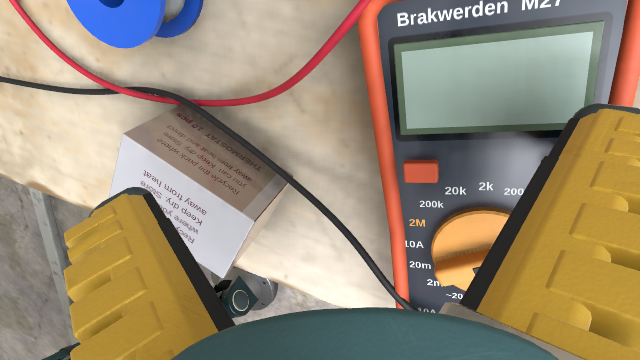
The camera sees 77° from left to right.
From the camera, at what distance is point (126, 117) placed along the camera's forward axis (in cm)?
23.1

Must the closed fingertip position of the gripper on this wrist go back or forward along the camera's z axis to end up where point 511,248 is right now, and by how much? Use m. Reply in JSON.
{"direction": "back", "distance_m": 0.047}

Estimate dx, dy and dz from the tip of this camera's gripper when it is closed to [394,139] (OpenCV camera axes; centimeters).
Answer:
(1.8, -1.8, 2.6)

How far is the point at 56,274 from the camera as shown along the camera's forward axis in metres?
0.710

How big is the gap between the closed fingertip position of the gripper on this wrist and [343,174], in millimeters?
83

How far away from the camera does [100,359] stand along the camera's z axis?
0.069 metres

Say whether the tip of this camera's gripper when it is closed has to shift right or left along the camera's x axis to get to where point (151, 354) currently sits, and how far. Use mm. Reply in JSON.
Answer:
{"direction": "left", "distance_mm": 38}

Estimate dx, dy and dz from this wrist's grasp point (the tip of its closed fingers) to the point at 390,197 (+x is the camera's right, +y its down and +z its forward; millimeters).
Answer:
(18, 3, 35)

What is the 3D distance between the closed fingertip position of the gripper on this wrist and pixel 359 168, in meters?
0.079

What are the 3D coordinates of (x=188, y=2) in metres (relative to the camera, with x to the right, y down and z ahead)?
(-0.060, -0.080, 0.182)

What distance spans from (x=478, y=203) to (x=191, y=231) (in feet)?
0.417

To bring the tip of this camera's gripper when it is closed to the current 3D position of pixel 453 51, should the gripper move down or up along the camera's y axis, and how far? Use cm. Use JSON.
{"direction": "up", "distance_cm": 4.3}

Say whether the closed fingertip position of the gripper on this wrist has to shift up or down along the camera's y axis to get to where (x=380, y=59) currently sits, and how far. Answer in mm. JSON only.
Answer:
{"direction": "up", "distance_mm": 43}

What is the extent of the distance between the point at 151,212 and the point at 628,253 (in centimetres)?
10.3

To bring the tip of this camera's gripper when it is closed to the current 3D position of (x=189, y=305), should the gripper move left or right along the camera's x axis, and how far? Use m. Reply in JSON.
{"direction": "left", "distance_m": 0.034}

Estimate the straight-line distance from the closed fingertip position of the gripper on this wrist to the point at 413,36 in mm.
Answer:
53

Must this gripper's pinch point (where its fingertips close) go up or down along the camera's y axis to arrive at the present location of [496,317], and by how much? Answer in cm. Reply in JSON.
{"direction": "down", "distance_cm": 1.7}

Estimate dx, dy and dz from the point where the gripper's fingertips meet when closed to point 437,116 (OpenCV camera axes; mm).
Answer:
(30, -25, 16)

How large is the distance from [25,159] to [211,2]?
19.6 centimetres

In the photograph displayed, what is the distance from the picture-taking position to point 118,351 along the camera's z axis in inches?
2.74
